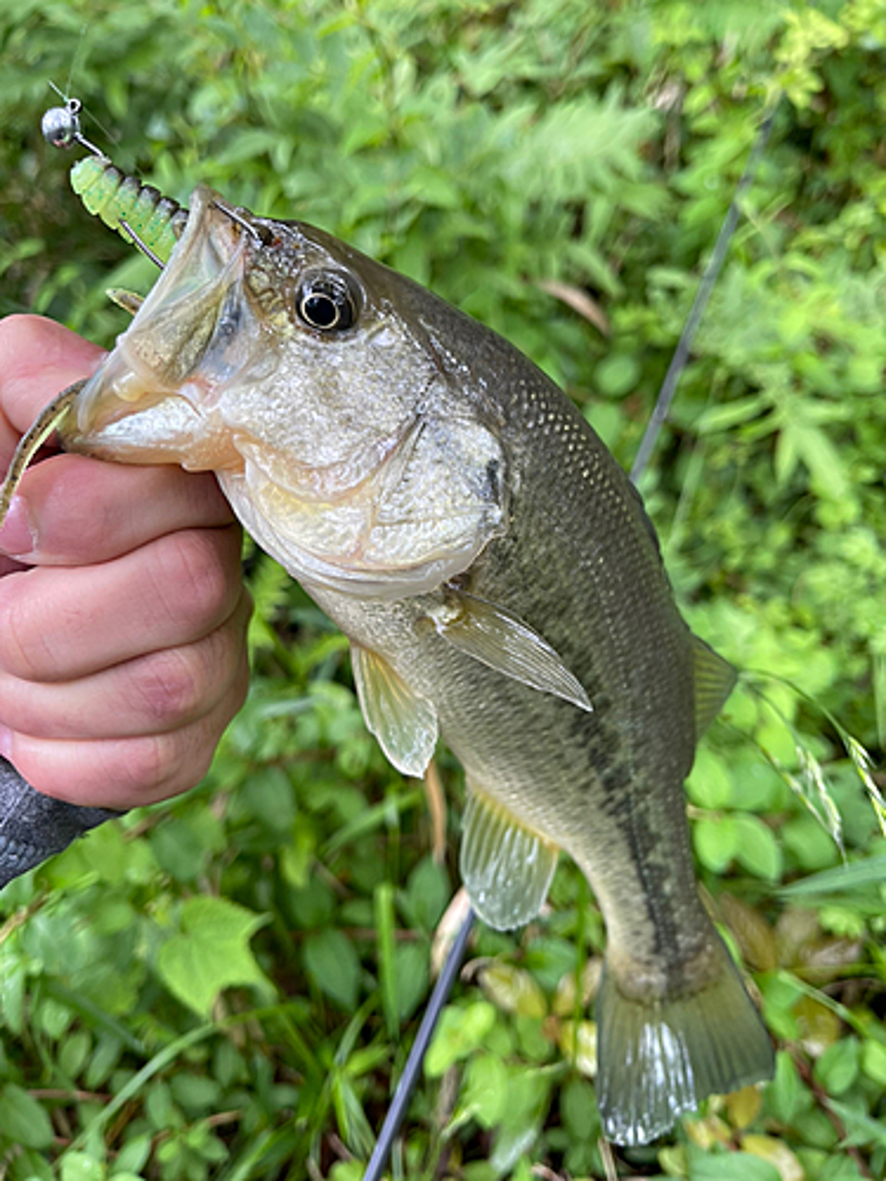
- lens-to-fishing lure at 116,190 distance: 22.3 cm.
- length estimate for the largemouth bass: 26.6 cm.
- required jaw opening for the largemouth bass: 8.2 cm.
